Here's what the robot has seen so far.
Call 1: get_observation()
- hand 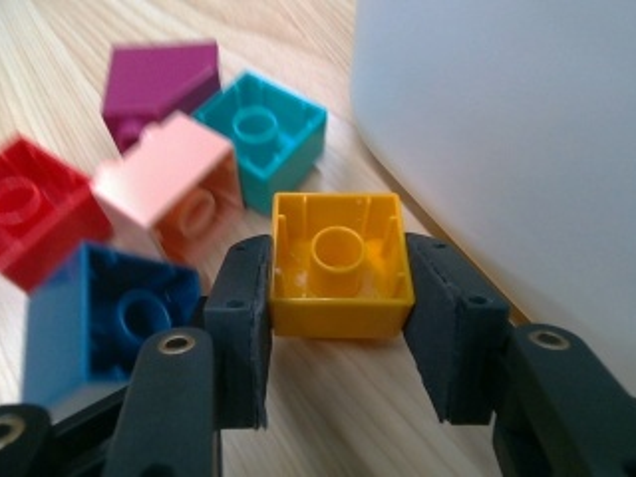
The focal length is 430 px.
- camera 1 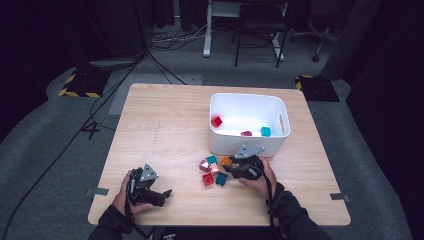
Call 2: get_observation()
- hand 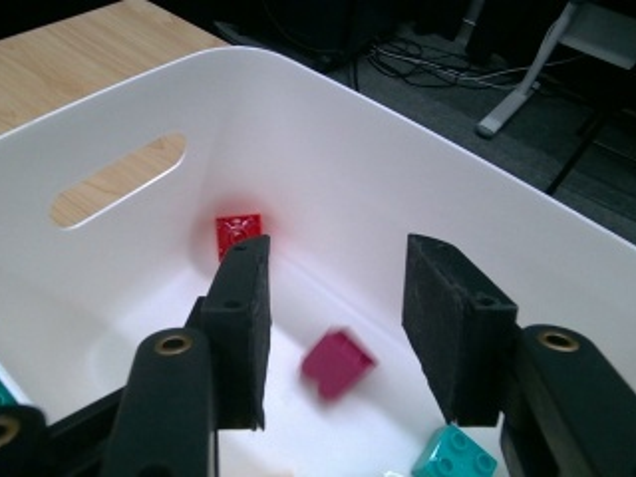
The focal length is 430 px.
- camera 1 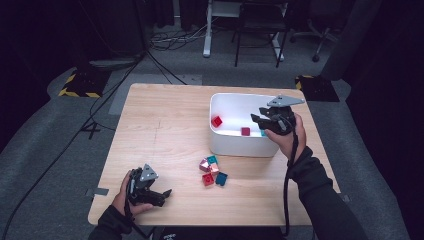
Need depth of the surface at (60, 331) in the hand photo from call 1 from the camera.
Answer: Roughly 8.8 centimeters
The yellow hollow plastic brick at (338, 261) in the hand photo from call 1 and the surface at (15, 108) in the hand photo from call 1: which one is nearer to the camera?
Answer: The yellow hollow plastic brick at (338, 261) in the hand photo from call 1
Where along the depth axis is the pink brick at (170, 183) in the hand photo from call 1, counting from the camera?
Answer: Roughly 10.2 centimeters
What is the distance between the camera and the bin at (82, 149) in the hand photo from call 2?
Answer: Roughly 19.1 centimeters
